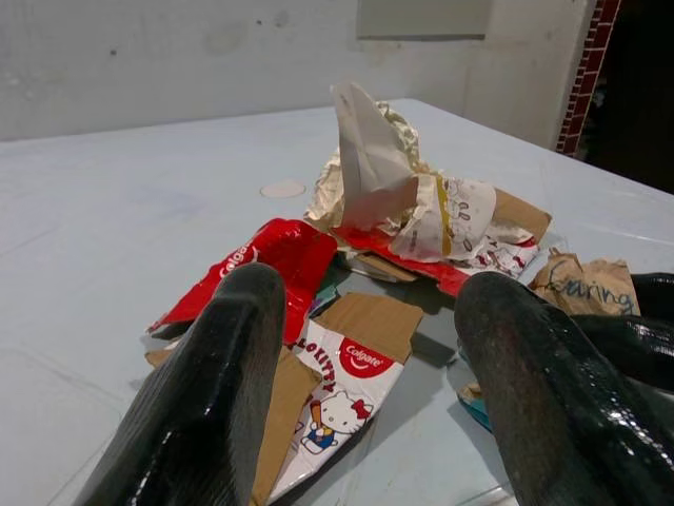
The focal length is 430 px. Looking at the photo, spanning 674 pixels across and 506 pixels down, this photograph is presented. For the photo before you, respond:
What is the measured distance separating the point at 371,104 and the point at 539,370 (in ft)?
0.801

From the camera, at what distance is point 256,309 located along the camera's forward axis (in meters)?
0.076

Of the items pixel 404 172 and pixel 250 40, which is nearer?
pixel 404 172

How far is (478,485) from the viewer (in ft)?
0.585

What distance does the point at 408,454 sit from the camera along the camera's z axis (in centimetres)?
19.1

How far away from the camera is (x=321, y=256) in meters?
0.296

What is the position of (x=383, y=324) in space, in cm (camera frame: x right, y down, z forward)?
(2.3, 3.7, 22.9)

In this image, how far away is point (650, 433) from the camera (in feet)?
0.184

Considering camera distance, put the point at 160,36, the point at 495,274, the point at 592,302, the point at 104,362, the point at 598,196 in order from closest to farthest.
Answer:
the point at 495,274 < the point at 592,302 < the point at 104,362 < the point at 598,196 < the point at 160,36

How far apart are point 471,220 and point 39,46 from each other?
0.724 meters

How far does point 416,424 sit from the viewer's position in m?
0.205

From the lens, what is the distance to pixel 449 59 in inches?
34.49

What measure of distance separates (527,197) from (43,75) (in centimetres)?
74.3

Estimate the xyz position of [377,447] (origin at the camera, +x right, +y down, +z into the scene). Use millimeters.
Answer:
(17, 88, 194)

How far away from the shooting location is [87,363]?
24.0cm

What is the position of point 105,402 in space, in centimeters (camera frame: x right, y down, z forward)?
(-12.1, 7.5, 21.6)

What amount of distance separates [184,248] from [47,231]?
0.476 ft

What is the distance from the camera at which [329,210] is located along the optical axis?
0.953 ft

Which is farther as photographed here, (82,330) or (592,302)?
(82,330)

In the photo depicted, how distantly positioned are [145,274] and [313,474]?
207 millimetres

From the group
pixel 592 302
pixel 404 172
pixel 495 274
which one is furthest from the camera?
pixel 404 172

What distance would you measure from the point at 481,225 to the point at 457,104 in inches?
27.95
